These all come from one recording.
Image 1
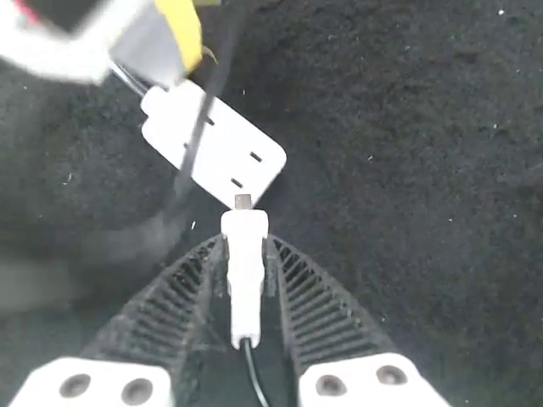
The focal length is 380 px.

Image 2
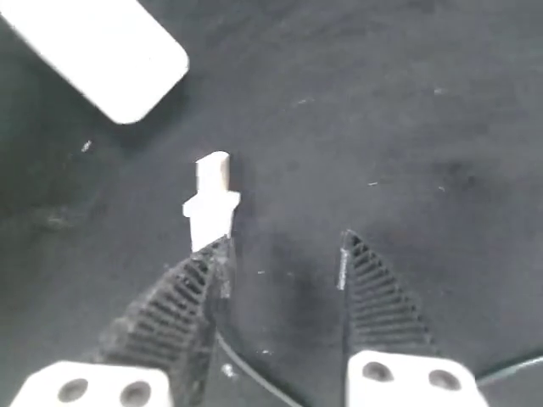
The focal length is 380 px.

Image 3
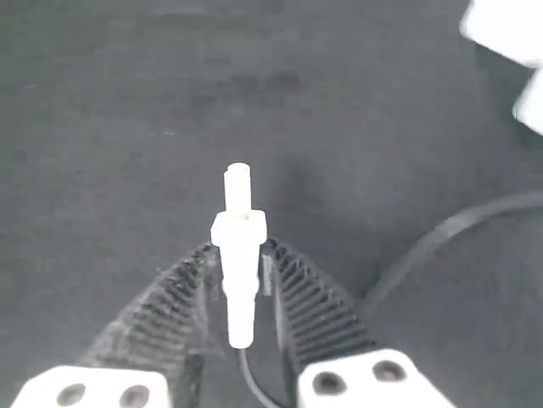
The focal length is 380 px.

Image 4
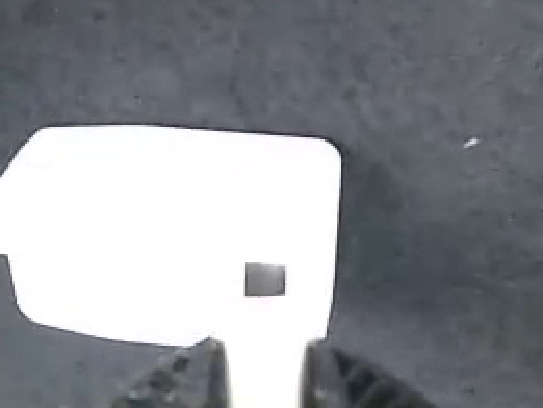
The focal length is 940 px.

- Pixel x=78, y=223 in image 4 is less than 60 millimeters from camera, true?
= No.
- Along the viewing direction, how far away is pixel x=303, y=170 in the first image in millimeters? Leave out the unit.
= 158
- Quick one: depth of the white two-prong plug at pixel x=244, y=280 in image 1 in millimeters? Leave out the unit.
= 119
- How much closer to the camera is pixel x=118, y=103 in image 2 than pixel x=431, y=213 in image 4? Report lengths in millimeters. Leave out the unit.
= 21
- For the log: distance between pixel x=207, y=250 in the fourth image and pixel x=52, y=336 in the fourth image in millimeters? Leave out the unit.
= 47
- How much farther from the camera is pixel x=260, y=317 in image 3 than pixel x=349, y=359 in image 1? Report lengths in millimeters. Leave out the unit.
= 74
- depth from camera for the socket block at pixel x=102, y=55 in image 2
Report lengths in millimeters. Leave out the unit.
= 122
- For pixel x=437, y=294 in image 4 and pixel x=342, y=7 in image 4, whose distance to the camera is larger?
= pixel x=437, y=294 in image 4
